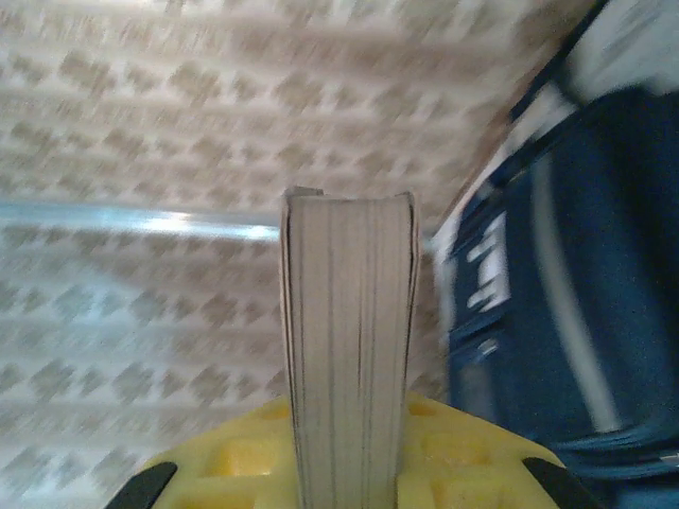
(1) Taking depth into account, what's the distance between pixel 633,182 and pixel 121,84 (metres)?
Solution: Straight line: 0.587 metres.
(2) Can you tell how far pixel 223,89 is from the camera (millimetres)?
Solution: About 555 millimetres from the camera.
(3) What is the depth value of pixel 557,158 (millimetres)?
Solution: Somewhere near 341 millimetres.
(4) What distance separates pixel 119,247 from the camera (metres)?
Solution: Looks like 0.829 metres.
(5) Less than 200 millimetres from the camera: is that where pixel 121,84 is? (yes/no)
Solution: no
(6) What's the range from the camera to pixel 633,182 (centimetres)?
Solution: Close to 26.8 centimetres.
